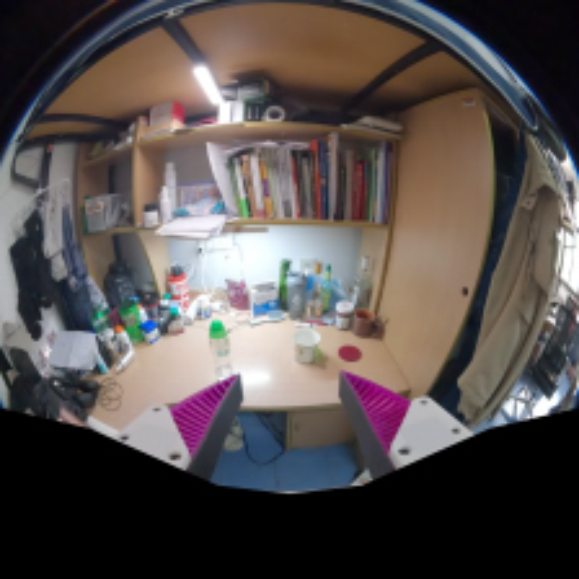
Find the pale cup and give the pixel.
x=308, y=342

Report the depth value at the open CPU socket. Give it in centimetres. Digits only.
Not visible.

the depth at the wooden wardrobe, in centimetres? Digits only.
52.5

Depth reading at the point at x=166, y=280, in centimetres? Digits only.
100.7

